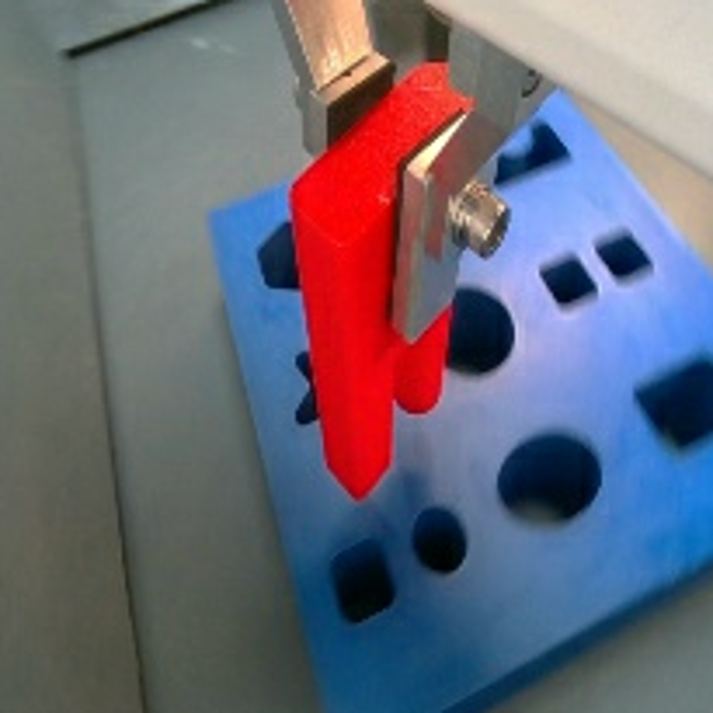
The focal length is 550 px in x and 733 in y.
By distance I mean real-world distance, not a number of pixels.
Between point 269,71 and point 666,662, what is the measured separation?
41.8 cm

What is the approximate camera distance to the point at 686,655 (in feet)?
0.776

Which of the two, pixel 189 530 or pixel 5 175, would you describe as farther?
pixel 5 175

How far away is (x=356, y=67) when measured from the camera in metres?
0.136

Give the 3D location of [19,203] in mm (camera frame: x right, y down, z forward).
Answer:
(-216, -73, 344)

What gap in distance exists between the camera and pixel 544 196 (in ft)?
0.993

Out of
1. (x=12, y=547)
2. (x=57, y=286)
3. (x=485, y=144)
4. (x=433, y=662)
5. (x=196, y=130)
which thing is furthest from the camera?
(x=196, y=130)

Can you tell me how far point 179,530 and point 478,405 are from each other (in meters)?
0.158

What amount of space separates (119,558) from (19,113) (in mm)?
280

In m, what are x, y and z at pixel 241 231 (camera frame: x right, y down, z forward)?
(-0.064, -0.052, 0.305)

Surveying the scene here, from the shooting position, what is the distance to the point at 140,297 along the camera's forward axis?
0.353 meters

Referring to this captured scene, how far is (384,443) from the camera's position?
181 millimetres

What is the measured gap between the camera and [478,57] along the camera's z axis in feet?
0.333

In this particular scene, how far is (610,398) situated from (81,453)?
259 millimetres

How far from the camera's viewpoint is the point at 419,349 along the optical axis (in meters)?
0.181

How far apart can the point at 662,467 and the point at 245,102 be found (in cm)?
36.3

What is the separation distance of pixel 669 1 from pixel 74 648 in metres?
0.255

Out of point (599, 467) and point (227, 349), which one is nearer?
point (599, 467)

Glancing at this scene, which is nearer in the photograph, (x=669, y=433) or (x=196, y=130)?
(x=669, y=433)

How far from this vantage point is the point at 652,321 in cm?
26.0

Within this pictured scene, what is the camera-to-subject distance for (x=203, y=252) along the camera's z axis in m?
0.369

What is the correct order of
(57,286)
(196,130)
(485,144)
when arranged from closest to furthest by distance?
(485,144) → (57,286) → (196,130)

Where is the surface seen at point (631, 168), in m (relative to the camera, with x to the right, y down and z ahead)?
(0.190, -0.098, 0.381)
